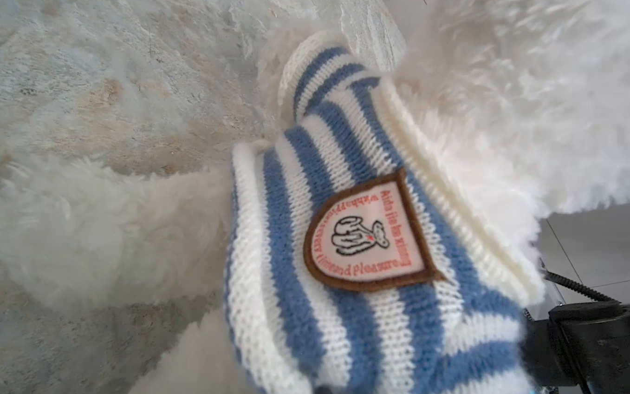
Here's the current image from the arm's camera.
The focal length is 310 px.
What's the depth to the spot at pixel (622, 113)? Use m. 0.098
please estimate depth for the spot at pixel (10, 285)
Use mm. 140
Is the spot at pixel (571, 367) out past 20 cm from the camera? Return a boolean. True
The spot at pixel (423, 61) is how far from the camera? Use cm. 11.2
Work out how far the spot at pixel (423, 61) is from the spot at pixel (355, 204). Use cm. 5.7
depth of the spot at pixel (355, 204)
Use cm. 9.3
